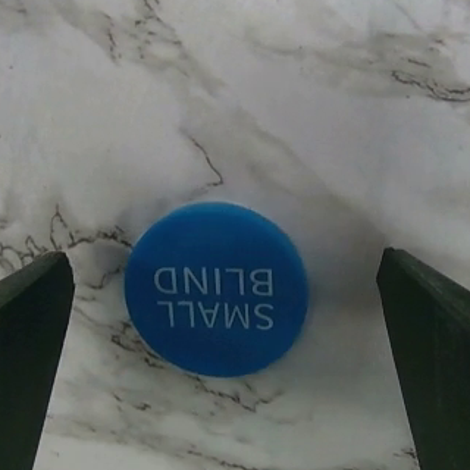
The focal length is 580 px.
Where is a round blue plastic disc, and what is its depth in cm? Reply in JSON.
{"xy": [213, 275], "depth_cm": 15.2}
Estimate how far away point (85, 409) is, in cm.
17.7
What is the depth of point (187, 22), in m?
0.142
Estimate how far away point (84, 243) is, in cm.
16.2
